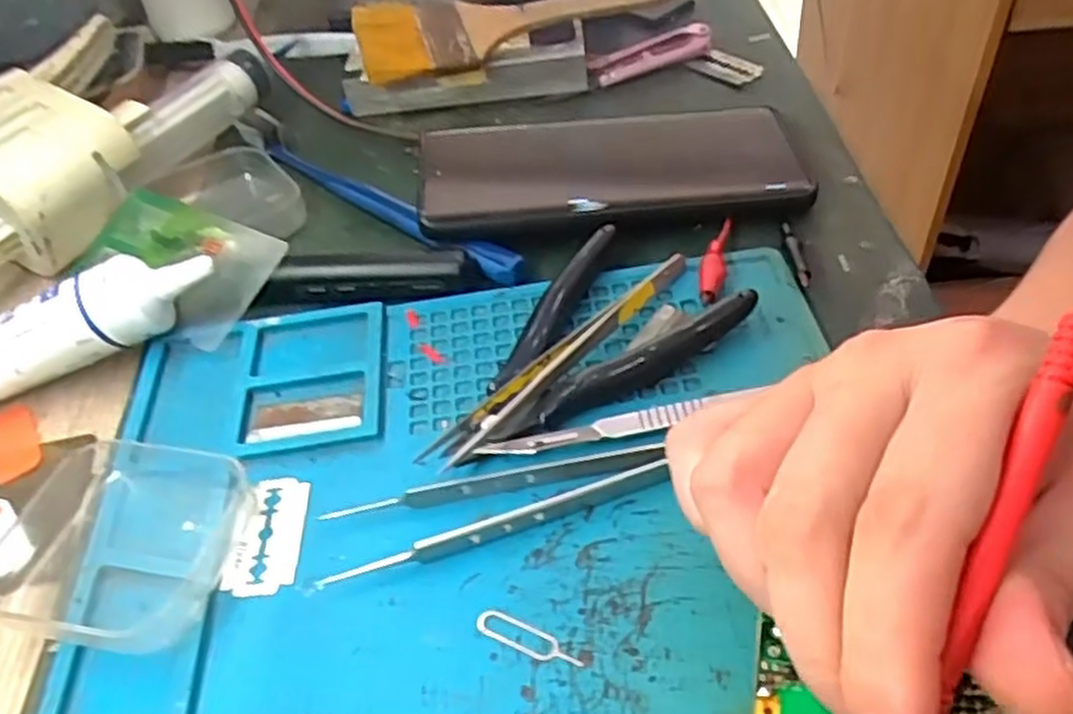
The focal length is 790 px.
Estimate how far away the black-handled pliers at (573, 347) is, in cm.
28.0
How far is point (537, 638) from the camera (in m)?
0.22
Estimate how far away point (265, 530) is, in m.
0.24
